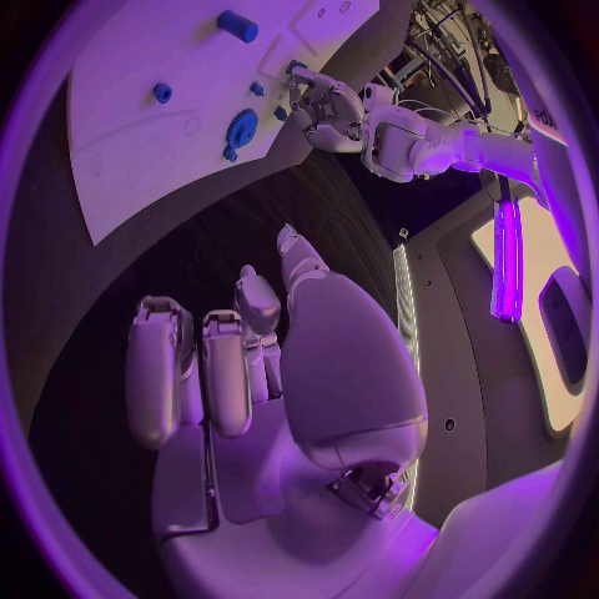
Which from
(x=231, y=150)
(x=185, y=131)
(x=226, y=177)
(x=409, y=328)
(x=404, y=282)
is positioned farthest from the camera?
(x=404, y=282)

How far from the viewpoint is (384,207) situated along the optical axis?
2133mm

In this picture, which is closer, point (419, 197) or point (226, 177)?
point (226, 177)

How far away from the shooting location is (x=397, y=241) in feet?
7.559

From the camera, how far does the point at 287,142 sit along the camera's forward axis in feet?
1.401

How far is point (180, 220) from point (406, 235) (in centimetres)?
285.2

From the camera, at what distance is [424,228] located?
6.964 ft

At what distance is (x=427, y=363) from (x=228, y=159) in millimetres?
1719

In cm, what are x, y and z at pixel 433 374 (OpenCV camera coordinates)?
(116.5, 50.8, 107.9)

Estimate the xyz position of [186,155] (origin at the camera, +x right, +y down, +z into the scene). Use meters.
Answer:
(-0.149, -0.159, 0.171)

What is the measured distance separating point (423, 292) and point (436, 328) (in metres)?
0.469

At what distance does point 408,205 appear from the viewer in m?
2.036

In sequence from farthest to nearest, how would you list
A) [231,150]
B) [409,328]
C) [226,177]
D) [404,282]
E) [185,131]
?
1. [404,282]
2. [409,328]
3. [226,177]
4. [231,150]
5. [185,131]

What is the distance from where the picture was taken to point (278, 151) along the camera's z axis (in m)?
0.436

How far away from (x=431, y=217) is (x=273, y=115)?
2900mm

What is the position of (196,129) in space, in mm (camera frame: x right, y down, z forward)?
(-124, -173, 150)

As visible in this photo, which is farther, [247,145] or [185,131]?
[247,145]

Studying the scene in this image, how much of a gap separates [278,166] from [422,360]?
1.631 meters

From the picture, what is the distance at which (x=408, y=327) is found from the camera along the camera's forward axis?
60.91 inches

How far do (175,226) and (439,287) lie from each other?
219.1 centimetres

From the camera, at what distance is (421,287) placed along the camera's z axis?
168.4 cm

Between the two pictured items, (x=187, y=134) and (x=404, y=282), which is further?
(x=404, y=282)

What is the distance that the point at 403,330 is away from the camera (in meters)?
1.571
